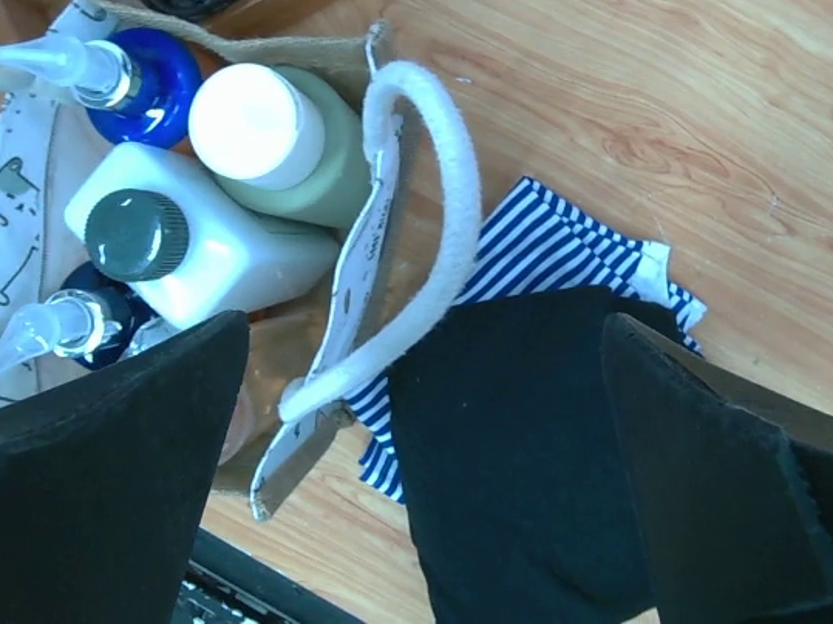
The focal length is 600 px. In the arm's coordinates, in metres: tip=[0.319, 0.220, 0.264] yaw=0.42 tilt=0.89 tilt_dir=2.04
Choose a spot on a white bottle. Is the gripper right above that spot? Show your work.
White bottle: pixel (163, 230)
Going straight down, the gripper lands at: (429, 320)
Gap right in the image ≈ -0.104 m
Gap up in the image ≈ 0.028 m
Image right, in the arm's axes = (cos(yaw), sin(yaw)) = (cos(0.42), sin(0.42)) = (0.913, 0.408)
Image up, in the arm's axes = (-sin(yaw), cos(yaw)) = (-0.408, 0.913)
Move = gap right × image right + gap up × image up = -0.104 × (0.913, 0.408) + 0.028 × (-0.408, 0.913) = (-0.106, -0.017) m
Target = tip + move = (0.319, 0.220) + (-0.106, -0.017) = (0.213, 0.203) m
Length of the move = √((-0.106)² + (-0.017)²) = 0.107 m
Lined up (within 0.02 m)? 0.107 ≥ 0.02, so no
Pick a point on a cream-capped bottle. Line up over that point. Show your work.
Cream-capped bottle: pixel (278, 138)
Going straight down, the gripper lands at: (429, 320)
Gap right in the image ≈ -0.066 m
Gap up in the image ≈ 0.066 m
Image right, in the arm's axes = (cos(yaw), sin(yaw)) = (cos(0.42), sin(0.42)) = (0.913, 0.408)
Image up, in the arm's axes = (-sin(yaw), cos(yaw)) = (-0.408, 0.913)
Move = gap right × image right + gap up × image up = -0.066 × (0.913, 0.408) + 0.066 × (-0.408, 0.913) = (-0.087, 0.033) m
Target = tip + move = (0.319, 0.220) + (-0.087, 0.033) = (0.232, 0.253) m
Length of the move = √((-0.087)² + 0.033²) = 0.093 m
Lined up before the move (within 0.02 m)? 0.093 ≥ 0.02, so no
